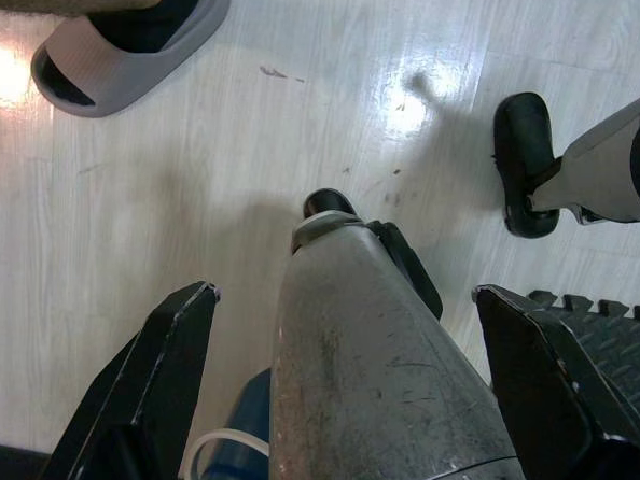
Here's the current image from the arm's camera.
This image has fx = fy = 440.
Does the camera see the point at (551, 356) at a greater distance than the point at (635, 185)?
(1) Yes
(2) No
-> 2
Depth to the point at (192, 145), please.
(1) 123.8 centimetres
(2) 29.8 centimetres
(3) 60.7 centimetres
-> 3
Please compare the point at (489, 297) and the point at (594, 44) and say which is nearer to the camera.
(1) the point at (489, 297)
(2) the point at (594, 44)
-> 1
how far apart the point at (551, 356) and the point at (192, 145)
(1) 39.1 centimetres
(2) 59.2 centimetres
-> 2
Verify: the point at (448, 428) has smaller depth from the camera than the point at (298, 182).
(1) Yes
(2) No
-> 1
